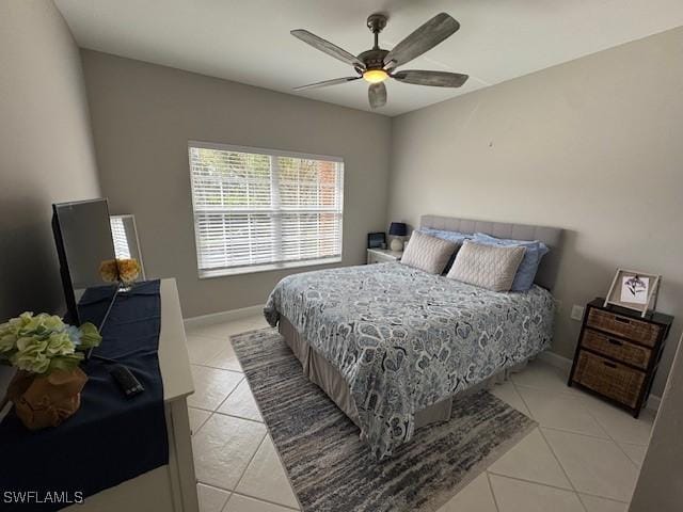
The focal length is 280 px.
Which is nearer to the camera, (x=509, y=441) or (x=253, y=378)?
(x=509, y=441)

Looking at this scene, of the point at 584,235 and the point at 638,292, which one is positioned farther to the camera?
the point at 584,235

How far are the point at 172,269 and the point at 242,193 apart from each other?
110 cm

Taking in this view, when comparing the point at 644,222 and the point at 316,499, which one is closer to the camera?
the point at 316,499

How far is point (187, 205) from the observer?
2949 mm

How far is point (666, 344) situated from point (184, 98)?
4454 millimetres

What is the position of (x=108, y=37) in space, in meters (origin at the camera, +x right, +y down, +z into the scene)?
(-1.77, -1.66, 2.16)

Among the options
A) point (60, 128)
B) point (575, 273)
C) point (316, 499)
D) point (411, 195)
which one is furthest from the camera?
point (411, 195)

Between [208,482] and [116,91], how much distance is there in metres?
3.09

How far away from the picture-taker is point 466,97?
3164 millimetres

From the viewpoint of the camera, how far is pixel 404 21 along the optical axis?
1.89 meters

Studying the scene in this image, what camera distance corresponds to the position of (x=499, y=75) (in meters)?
2.67

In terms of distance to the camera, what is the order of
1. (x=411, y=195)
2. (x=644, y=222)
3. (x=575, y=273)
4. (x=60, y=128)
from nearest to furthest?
(x=60, y=128), (x=644, y=222), (x=575, y=273), (x=411, y=195)

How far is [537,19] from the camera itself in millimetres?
1820

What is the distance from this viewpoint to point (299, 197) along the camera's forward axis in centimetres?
363

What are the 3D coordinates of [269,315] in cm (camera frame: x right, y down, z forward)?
(-69, 57, 272)

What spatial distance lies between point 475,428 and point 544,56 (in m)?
2.89

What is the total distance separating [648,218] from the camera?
2.08 meters

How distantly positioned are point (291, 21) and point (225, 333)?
283 centimetres

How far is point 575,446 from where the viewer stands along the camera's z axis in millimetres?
1766

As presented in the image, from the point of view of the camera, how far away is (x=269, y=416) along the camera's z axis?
6.39 ft

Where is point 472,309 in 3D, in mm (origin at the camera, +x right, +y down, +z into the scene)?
(925, 381, 2008)

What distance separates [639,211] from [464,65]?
1796mm
